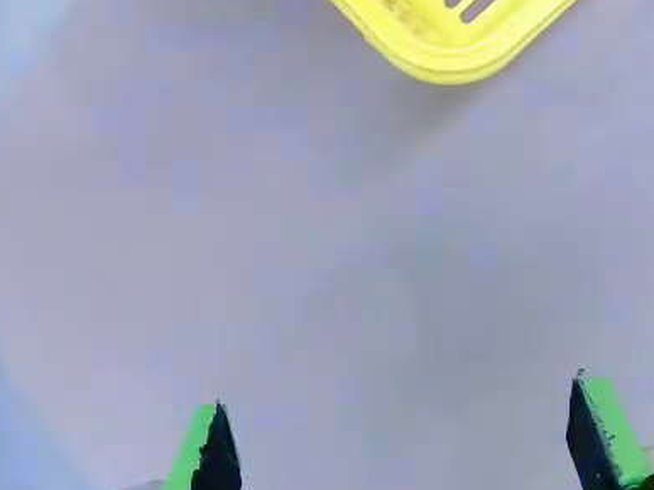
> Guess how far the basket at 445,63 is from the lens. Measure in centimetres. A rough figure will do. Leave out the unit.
18
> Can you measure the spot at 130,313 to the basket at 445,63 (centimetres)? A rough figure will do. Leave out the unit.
34
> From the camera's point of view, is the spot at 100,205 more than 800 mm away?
No
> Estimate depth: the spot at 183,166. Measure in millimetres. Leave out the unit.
418
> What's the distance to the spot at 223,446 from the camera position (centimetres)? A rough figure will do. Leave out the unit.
13
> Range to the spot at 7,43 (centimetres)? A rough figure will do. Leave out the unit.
148
